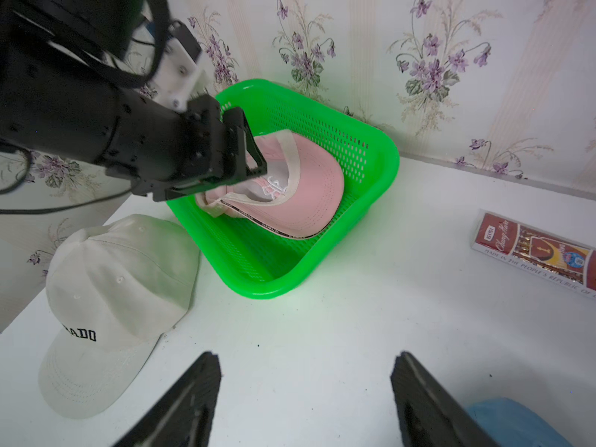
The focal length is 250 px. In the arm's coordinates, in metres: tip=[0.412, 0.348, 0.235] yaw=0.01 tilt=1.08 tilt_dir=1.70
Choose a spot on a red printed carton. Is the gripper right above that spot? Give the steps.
Red printed carton: at (568, 258)
Spot straight below the gripper: (345, 393)
Error right in the picture ≈ 0.264 m
Error up in the picture ≈ 0.121 m
Picture right, in the arm's axes = (cos(yaw), sin(yaw)) = (cos(0.01), sin(0.01)) = (1.000, 0.010)
Picture up, in the arm's axes = (-sin(yaw), cos(yaw)) = (-0.010, 1.000)
Move = error right × picture right + error up × picture up = 0.264 × (1.000, 0.010) + 0.121 × (-0.010, 1.000) = (0.263, 0.124) m
New position = tip + move = (0.412, 0.348) + (0.263, 0.124) = (0.675, 0.472) m
Distance to move = √(0.263² + 0.124²) = 0.291 m
Lined up (within 0.02 m)? 0.291 ≥ 0.02, so no
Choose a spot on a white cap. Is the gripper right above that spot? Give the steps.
White cap: at (115, 286)
Spot straight below the gripper: (345, 393)
Error right in the picture ≈ -0.261 m
Error up in the picture ≈ 0.098 m
Picture right, in the arm's axes = (cos(yaw), sin(yaw)) = (cos(0.01), sin(0.01)) = (1.000, 0.010)
Picture up, in the arm's axes = (-sin(yaw), cos(yaw)) = (-0.010, 1.000)
Move = error right × picture right + error up × picture up = -0.261 × (1.000, 0.010) + 0.098 × (-0.010, 1.000) = (-0.262, 0.095) m
New position = tip + move = (0.412, 0.348) + (-0.262, 0.095) = (0.150, 0.443) m
Distance to move = √((-0.262)² + 0.095²) = 0.279 m
Lined up (within 0.02 m)? 0.279 ≥ 0.02, so no
